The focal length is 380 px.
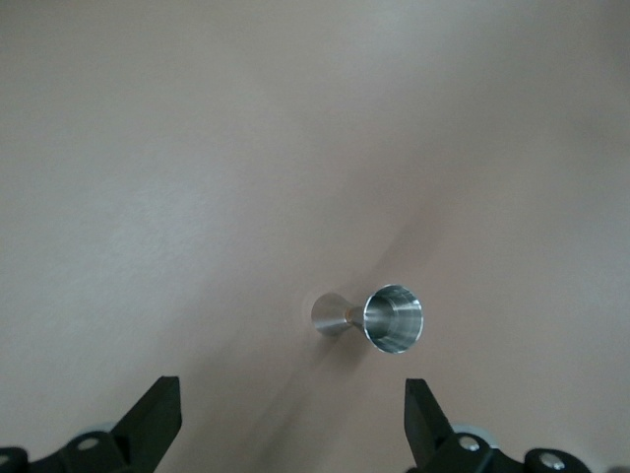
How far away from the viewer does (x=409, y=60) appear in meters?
0.446

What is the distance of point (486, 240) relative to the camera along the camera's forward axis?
0.447 meters

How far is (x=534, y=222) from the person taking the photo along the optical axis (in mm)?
478

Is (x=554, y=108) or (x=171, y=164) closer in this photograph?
(x=171, y=164)

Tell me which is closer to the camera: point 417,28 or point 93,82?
point 93,82

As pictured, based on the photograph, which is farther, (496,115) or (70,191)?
(496,115)

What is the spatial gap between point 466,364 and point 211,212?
30.9cm

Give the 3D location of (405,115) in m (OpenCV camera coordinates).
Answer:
(0.098, -0.142, 0.432)

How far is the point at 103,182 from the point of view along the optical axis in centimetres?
31.2

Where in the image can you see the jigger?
(378, 318)

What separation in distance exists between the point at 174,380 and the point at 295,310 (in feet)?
0.690

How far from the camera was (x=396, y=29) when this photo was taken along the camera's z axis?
447 millimetres

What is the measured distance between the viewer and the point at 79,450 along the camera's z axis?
10.0cm

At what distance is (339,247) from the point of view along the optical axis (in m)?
0.379

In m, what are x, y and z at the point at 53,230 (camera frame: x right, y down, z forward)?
(-0.207, -0.008, 0.295)

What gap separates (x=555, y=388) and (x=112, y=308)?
1.593ft

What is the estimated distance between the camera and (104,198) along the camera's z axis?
0.311 meters

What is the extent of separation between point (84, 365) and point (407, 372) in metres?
0.288
